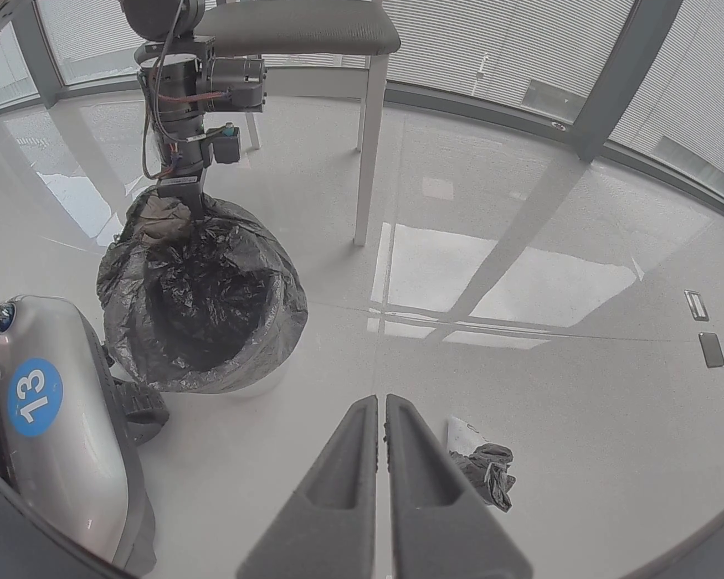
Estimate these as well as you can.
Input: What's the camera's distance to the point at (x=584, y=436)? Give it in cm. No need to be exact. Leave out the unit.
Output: 47
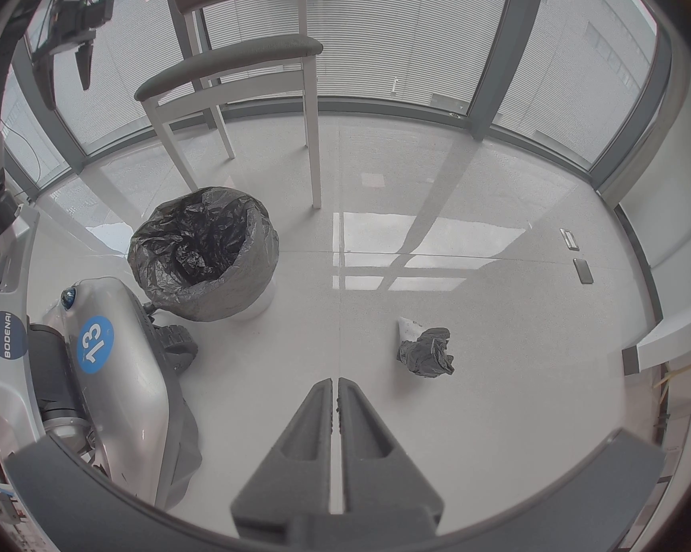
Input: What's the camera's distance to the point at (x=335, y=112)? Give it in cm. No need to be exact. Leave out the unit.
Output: 93
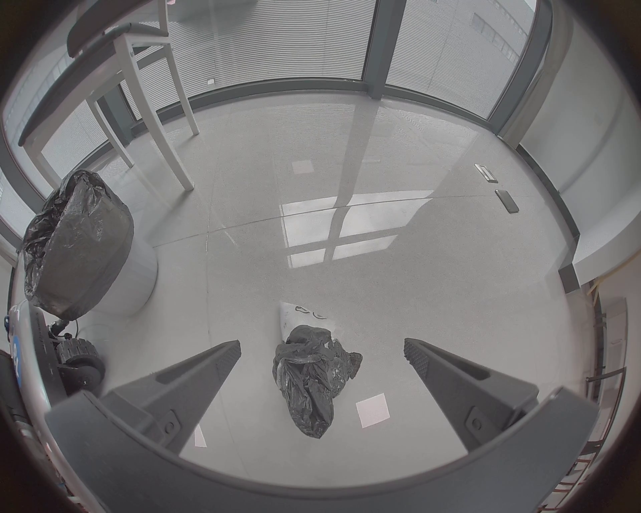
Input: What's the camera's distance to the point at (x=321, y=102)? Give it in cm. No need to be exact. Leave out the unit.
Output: 68
